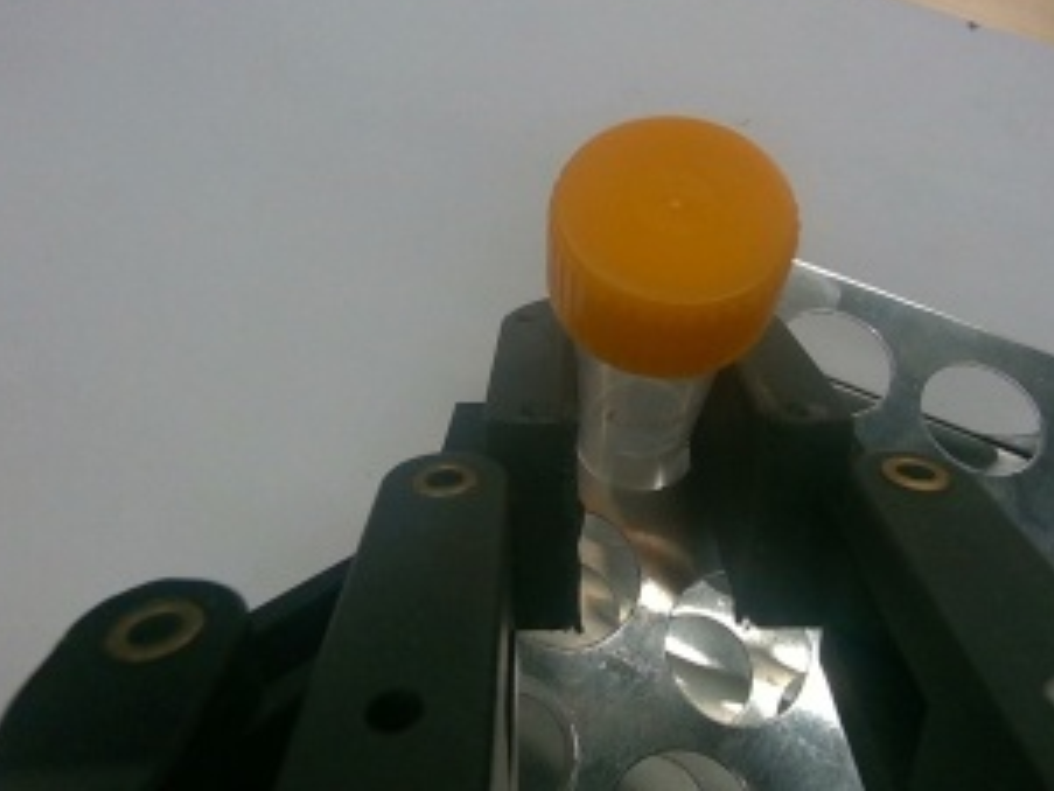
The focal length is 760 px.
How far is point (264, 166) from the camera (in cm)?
22.2
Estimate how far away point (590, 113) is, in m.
0.239
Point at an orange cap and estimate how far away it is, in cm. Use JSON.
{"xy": [670, 201], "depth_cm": 7.5}
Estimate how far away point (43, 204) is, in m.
0.212
